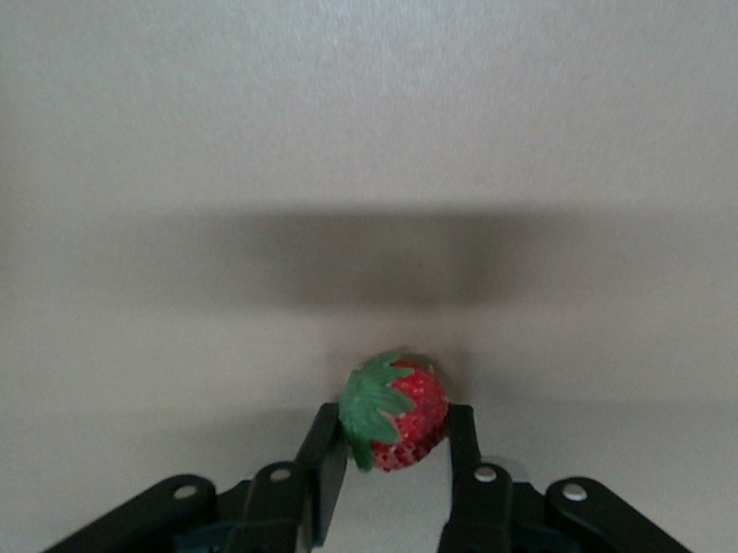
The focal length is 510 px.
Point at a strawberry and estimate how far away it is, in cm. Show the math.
Position in the image: (394, 404)
Edge pixels: (376, 358), (411, 464)
Span in pixels = √((411 - 376)² + (464 - 358)²) = 112 px
True span ≈ 3.1 cm
Depth = focal length · true span / span in pixels = 510 · 3.1 / 112 = 14.1 cm
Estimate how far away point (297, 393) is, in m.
0.159
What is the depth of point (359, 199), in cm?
14.7
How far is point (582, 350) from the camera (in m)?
0.159
